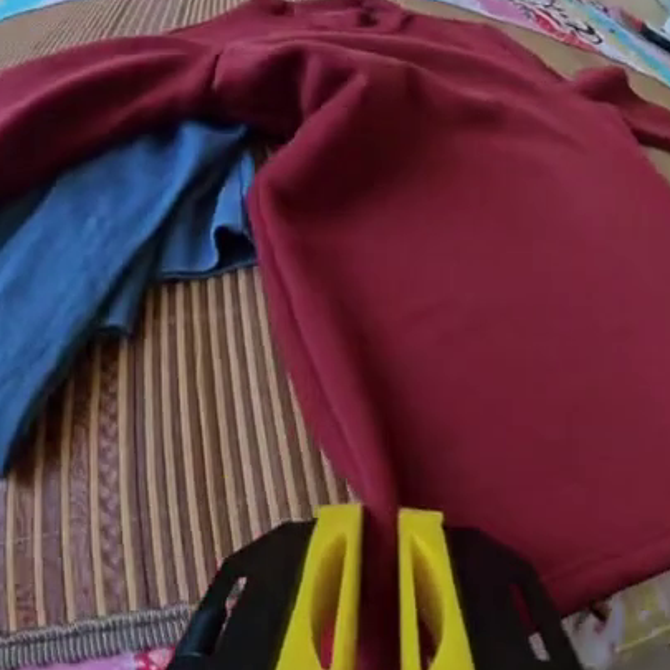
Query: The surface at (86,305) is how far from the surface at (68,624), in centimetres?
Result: 12cm
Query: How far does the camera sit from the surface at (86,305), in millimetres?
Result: 184mm
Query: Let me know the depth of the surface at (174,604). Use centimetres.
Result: 13cm
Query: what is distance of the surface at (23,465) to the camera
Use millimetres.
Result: 160mm
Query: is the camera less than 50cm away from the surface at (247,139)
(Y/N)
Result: Y
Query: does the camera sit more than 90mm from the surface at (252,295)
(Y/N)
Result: Y
